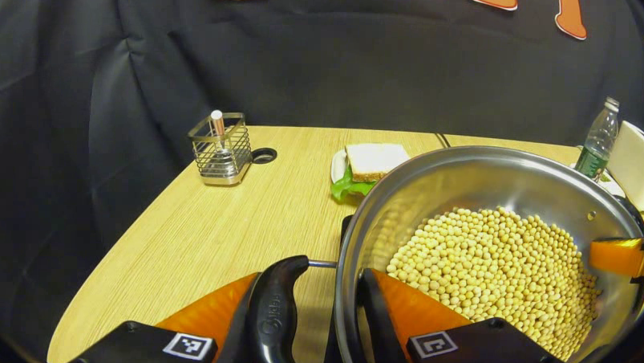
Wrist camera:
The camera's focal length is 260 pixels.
[request] Estimate how far the spot at [500, 110] lies from the spot at [361, 37] in the physical scene. No need to be exact. Reply in plain English.
[reply] Roughly 42cm in a straight line.
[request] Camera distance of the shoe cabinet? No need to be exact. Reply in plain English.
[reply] I don't see any shoe cabinet in this image.
